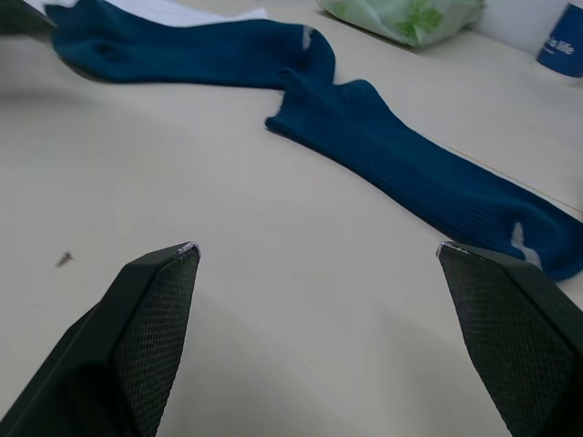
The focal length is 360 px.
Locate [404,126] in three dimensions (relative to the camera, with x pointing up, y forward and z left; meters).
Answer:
(0.065, 0.248, -0.080)

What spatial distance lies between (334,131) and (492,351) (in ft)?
0.56

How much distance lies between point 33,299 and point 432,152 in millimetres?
223

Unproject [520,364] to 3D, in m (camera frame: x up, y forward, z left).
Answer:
(-0.028, 0.066, -0.044)

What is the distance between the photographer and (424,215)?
0.634 ft

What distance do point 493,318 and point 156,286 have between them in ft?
0.23

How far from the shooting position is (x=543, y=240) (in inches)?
7.37

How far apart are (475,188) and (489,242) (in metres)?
0.05

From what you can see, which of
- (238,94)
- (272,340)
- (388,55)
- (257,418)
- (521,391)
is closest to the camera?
(521,391)

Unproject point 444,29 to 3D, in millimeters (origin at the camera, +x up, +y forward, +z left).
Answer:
(216, 400, -177)

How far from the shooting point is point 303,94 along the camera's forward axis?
0.787 ft

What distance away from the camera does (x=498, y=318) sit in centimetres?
7.3

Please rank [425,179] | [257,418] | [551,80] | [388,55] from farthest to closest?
[551,80]
[388,55]
[425,179]
[257,418]

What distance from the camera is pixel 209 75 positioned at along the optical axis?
0.815ft

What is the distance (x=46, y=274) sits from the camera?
0.12 meters

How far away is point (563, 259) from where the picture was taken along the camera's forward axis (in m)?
0.18

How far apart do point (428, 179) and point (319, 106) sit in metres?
0.09

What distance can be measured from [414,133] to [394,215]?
0.08m

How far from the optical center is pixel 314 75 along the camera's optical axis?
275 mm

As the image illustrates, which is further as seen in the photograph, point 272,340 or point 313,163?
point 313,163

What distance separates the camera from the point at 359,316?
5.23 inches

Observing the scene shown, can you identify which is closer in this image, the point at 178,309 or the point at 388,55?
the point at 178,309

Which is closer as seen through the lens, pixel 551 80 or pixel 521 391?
pixel 521 391
